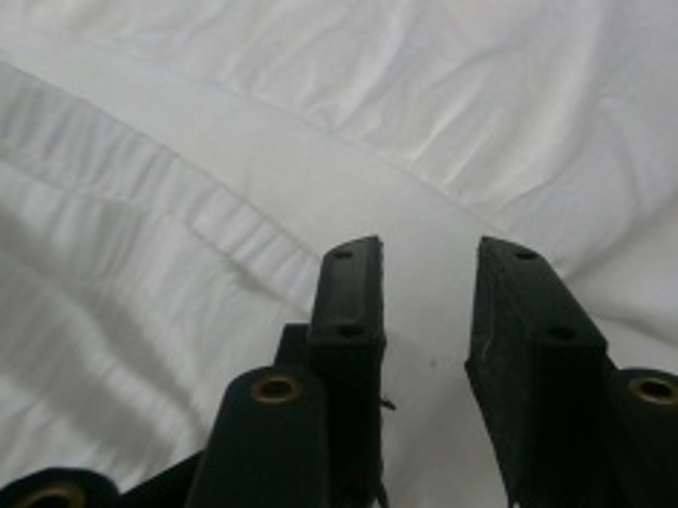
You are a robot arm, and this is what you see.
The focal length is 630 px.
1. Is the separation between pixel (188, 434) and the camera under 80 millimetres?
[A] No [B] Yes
A
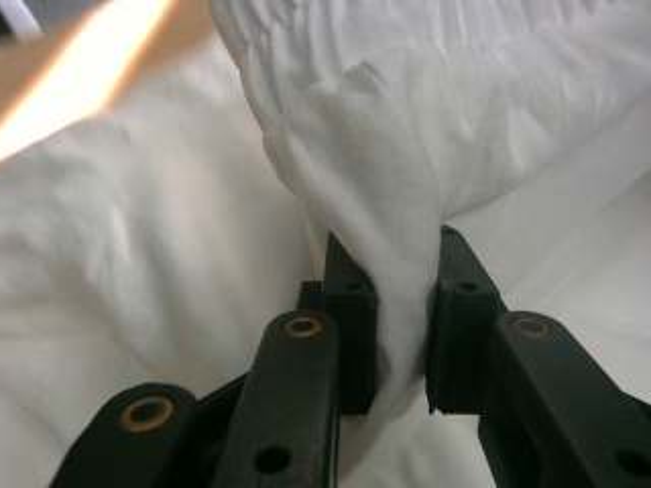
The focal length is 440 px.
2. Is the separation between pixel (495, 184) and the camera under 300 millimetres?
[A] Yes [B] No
A
